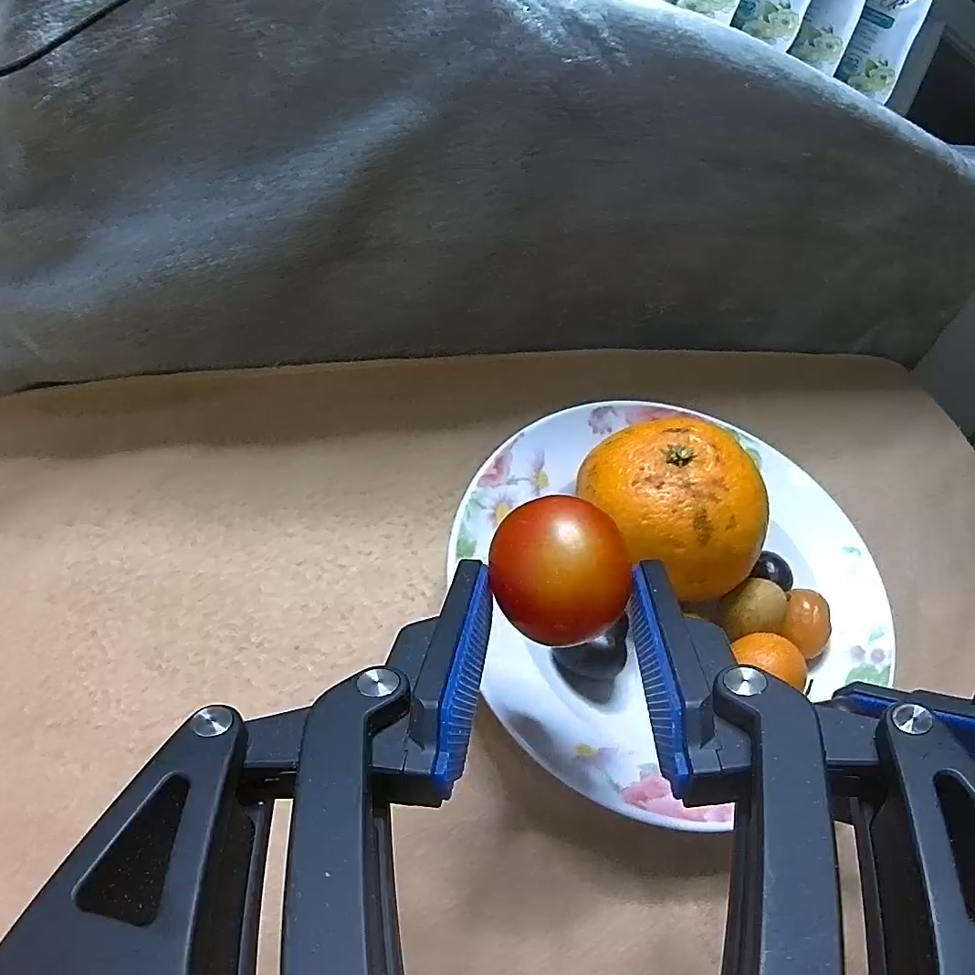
Straight-line distance, the plate at pixel x=819, y=545 to the tomato at pixel x=560, y=570: 16.9 cm.
The tomato has a width of 2.9 cm.
From the viewpoint of this photo, the plate is 23.0 cm away.
